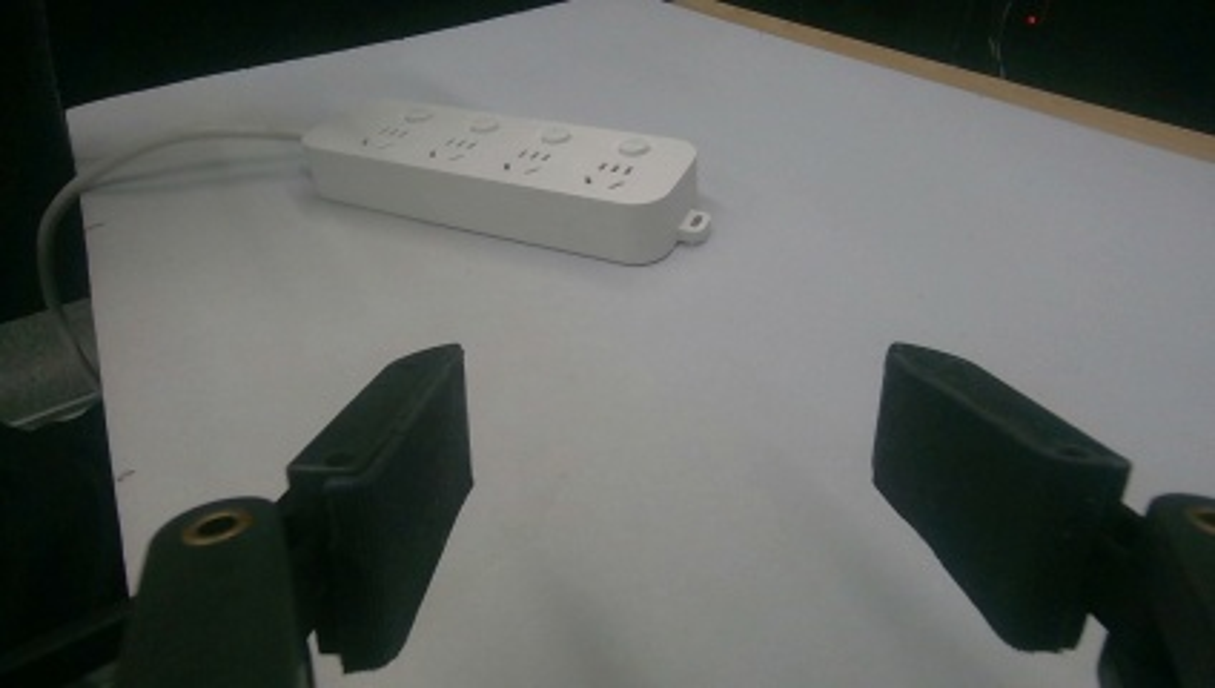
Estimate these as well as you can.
Input: Need to know how long the white power strip is before moving on. (in inches)
Output: 7.7
